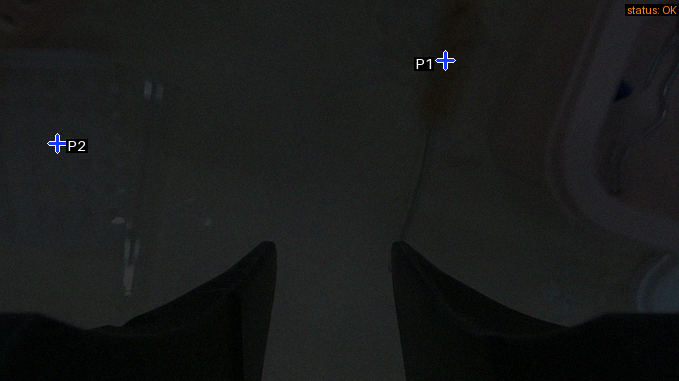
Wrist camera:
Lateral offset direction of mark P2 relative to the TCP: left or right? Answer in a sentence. To center on mark P2, the arm must translate left.
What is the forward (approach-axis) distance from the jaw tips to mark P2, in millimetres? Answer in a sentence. Measured along the approach axis, the fingertips are short of mark P2 by 138 mm.
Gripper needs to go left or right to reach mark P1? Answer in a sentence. Relative to my fingers, mark P1 is on my right.
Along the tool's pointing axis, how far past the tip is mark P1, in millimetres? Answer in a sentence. The remaining forward travel before the fingers are even with mark P1 is 170 mm.
